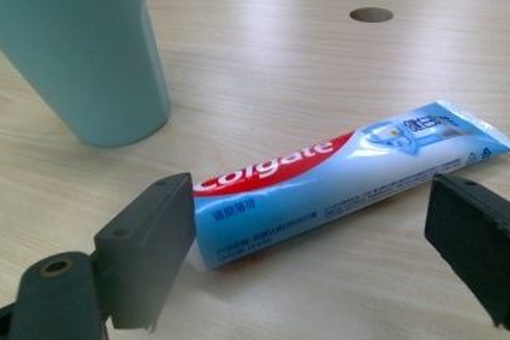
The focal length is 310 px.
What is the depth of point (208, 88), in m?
0.257
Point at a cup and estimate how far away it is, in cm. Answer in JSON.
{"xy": [77, 44], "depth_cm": 15.5}
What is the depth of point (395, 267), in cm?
13.7
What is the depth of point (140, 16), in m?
0.178
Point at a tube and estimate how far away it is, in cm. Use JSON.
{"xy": [264, 203], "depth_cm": 12.9}
